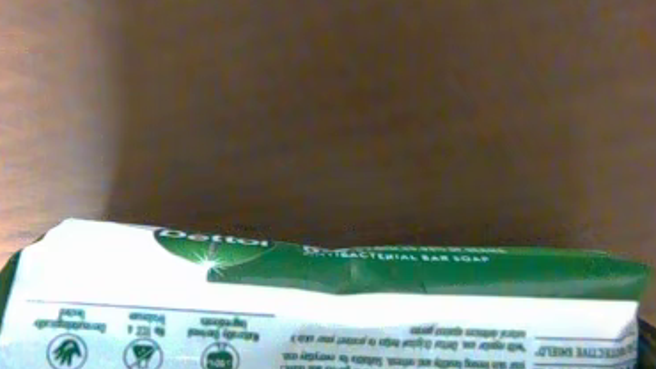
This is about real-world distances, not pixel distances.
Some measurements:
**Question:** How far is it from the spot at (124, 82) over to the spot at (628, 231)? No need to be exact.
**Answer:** About 0.09 meters.

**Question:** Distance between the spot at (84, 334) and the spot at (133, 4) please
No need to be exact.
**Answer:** It comes to 0.06 meters.

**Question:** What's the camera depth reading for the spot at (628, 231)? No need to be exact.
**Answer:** 0.10 meters or so.

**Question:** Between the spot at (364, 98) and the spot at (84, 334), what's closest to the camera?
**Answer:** Going with the spot at (84, 334).

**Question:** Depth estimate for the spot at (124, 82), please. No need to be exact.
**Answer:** Looks like 0.10 meters.

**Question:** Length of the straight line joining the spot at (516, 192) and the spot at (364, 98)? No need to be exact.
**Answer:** Straight line: 0.03 meters.

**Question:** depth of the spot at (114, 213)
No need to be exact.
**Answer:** Close to 0.11 meters.

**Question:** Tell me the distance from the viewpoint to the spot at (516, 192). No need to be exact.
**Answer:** The camera is 0.10 meters from the spot at (516, 192).

